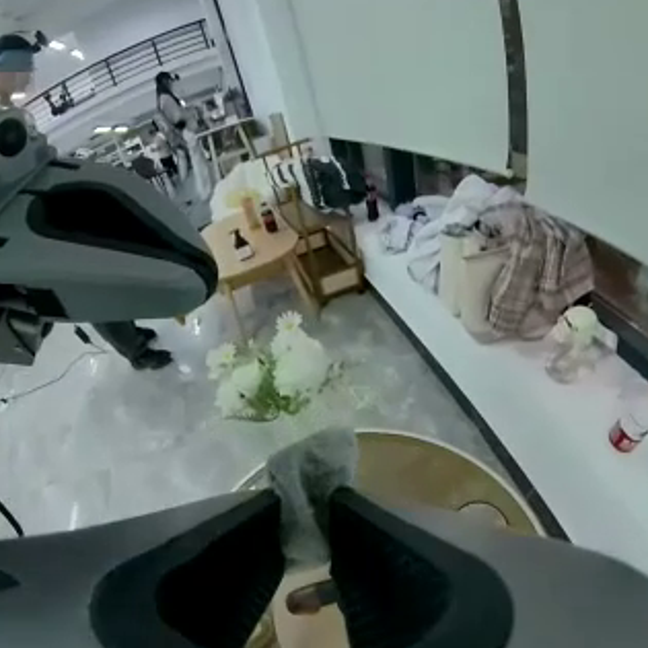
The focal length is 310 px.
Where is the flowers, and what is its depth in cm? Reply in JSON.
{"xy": [270, 369], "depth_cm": 37.8}
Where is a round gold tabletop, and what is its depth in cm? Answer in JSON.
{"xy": [449, 482], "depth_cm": 51.9}
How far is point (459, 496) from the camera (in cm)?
49.4
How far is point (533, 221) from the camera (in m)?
0.622
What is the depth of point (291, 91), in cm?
190.4
